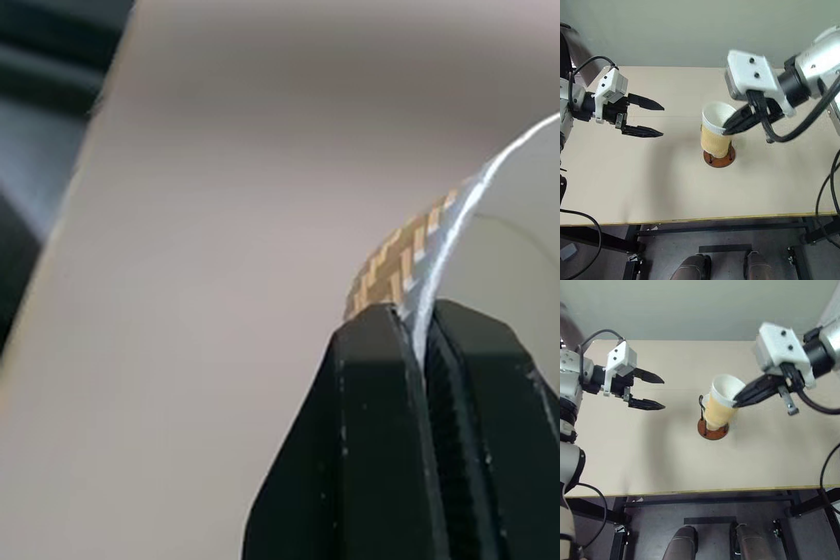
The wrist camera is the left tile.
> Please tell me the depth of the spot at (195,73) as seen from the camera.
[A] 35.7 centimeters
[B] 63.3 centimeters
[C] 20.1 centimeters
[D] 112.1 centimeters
[A]
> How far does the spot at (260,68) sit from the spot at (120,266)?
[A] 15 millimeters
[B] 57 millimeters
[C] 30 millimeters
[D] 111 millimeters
[D]
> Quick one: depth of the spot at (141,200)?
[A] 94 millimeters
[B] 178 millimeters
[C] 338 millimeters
[C]
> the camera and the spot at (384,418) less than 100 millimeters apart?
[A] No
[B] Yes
[B]
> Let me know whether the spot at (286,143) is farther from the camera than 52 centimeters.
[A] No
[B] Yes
[A]
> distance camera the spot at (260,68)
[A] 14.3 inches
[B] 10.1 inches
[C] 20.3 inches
[A]
